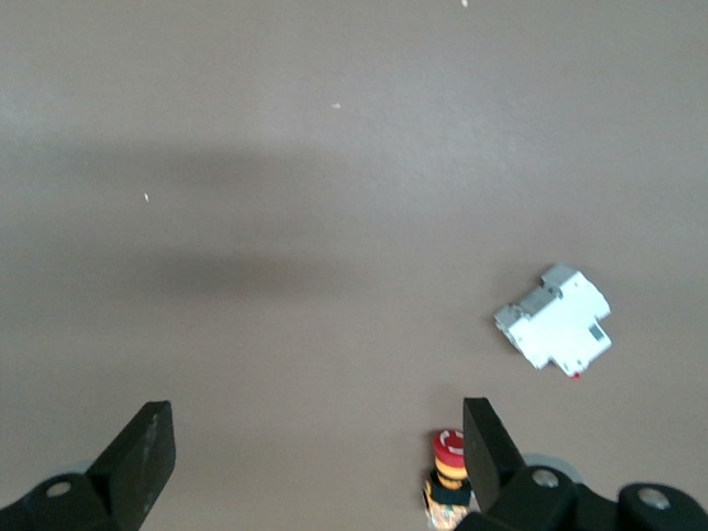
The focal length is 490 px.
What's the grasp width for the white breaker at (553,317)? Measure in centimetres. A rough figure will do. About 8 cm across.
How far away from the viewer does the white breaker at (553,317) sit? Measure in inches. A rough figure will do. I'd say 15 in.
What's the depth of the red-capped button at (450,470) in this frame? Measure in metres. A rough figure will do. 0.41 m from the camera.
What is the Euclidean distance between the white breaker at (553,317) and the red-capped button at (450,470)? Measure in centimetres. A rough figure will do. That's roughly 15 cm.
